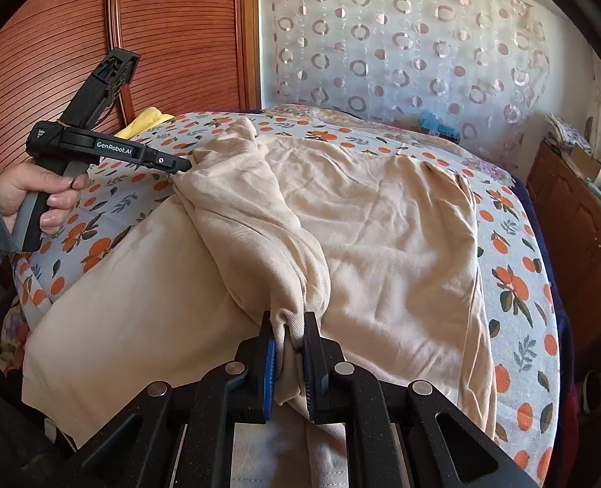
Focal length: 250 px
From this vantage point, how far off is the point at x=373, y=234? 20.3cm
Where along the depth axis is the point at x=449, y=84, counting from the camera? 136.6cm
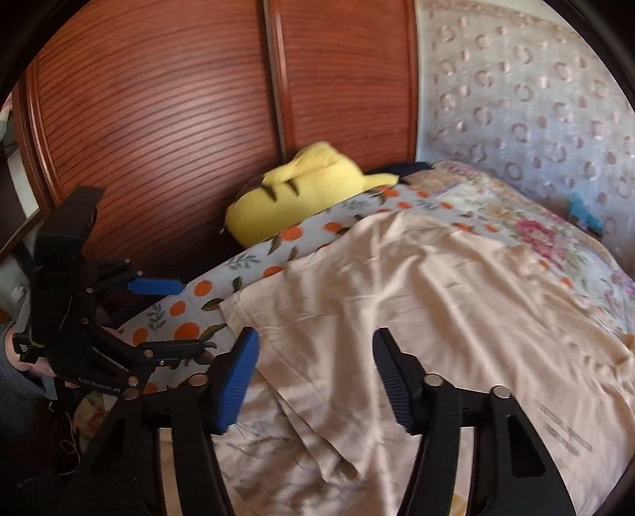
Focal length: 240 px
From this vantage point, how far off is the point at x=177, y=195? 59.4cm
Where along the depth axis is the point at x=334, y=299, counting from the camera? 19.7cm
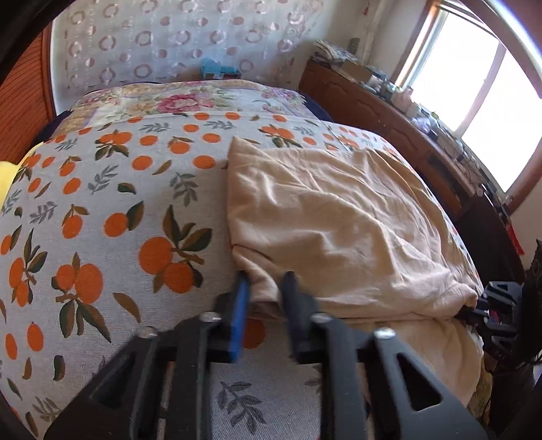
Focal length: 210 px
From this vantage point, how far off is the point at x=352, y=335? 6.4cm
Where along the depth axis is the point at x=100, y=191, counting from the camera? 12.8cm
